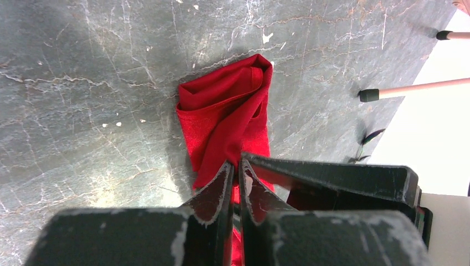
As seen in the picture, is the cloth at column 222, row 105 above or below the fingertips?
Above.
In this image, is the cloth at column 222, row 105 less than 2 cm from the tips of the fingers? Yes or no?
No.
